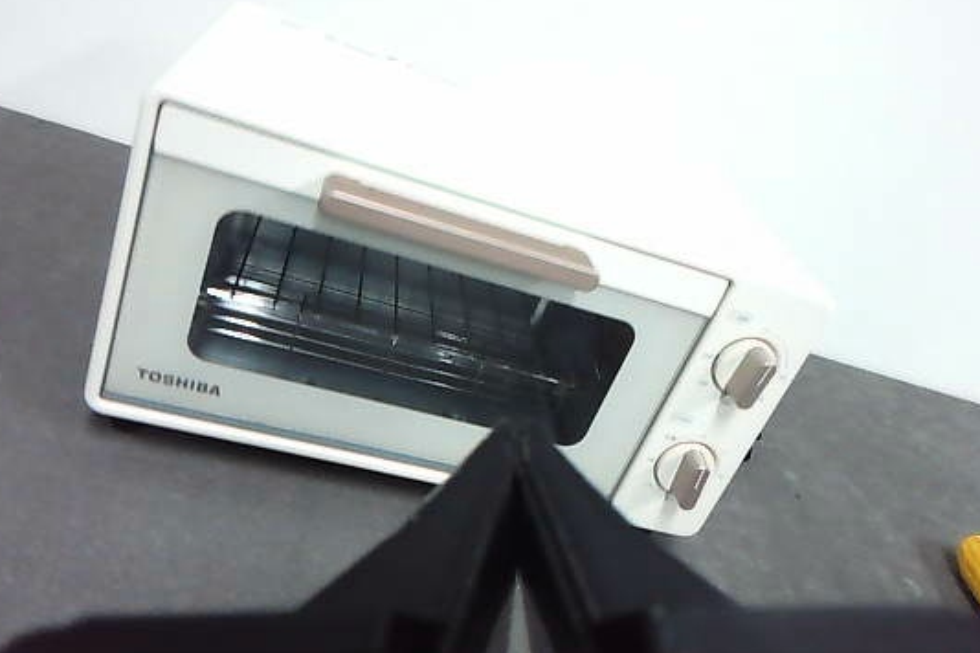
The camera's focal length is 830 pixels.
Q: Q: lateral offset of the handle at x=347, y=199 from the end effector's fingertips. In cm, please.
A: Laterally, the handle at x=347, y=199 lies away from the gripper tips by 7.5 cm left.
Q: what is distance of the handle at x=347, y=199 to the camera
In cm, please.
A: The handle at x=347, y=199 is at a depth of 36.8 cm.
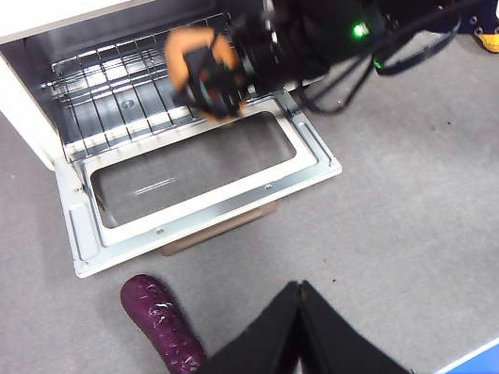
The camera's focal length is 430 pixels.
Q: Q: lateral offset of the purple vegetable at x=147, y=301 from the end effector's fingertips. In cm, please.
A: Laterally, the purple vegetable at x=147, y=301 lies away from the gripper tips by 14.4 cm left.
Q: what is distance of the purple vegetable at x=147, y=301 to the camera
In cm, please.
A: The purple vegetable at x=147, y=301 is at a depth of 40.8 cm.
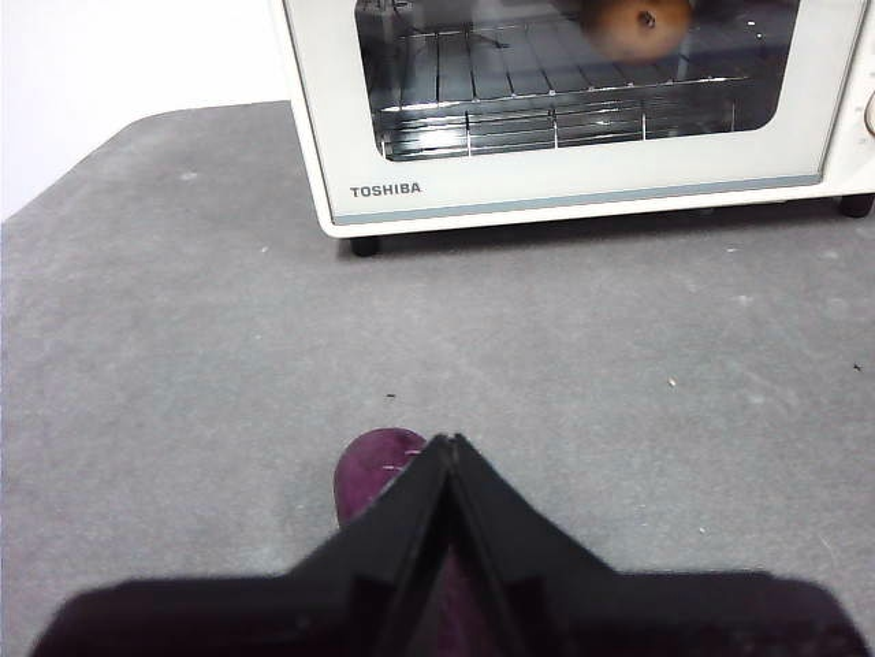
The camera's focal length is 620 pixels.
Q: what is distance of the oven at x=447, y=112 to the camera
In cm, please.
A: The oven at x=447, y=112 is at a depth of 34.4 cm.
